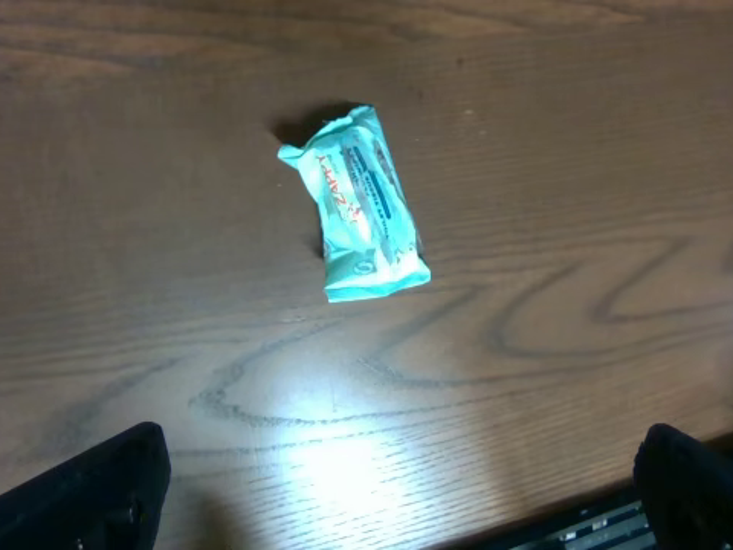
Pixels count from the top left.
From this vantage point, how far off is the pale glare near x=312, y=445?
I'd estimate 0.361 metres.

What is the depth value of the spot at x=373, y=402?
Roughly 0.367 metres.

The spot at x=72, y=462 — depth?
The camera is 0.080 metres from the spot at x=72, y=462.

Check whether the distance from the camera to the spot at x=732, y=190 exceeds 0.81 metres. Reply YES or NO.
NO.

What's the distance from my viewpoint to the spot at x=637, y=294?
0.402 metres or so.

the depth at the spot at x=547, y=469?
I'd say 0.403 metres.

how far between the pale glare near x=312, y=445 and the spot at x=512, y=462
Around 0.164 metres.

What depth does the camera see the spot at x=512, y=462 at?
Around 0.395 metres.

